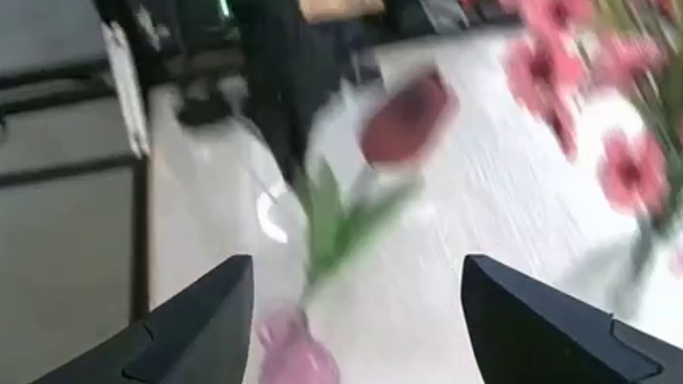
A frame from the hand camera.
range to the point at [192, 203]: 23.1 inches
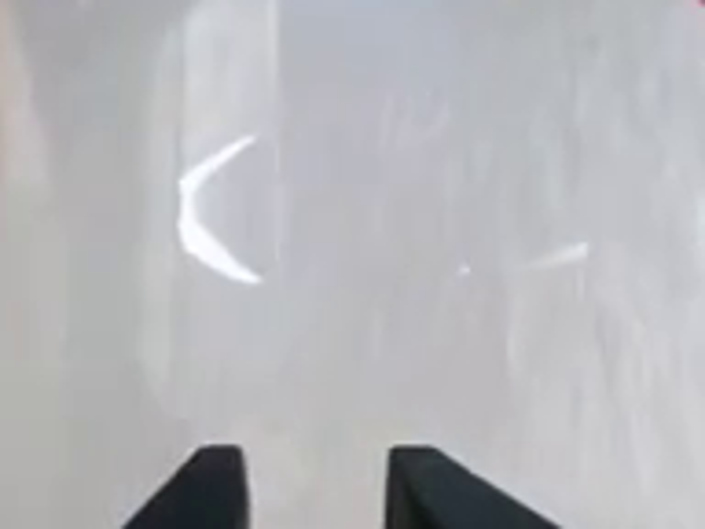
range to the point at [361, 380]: 16.1 inches
